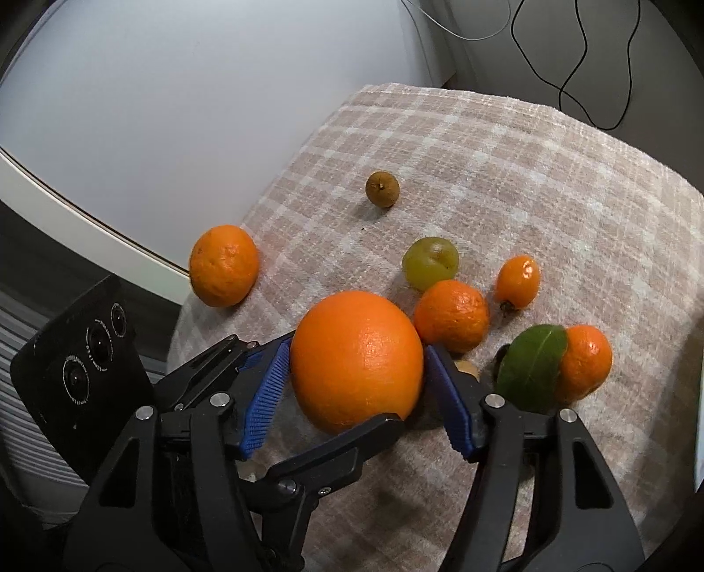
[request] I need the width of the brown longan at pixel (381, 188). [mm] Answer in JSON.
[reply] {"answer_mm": 27}
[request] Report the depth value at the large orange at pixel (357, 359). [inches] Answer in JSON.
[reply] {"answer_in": 4.0}
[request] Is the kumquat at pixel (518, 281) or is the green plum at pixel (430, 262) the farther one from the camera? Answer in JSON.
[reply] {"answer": "green plum"}
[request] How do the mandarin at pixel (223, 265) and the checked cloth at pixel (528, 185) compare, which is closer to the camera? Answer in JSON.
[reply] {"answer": "checked cloth"}
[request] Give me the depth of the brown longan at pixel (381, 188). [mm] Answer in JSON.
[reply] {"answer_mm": 184}
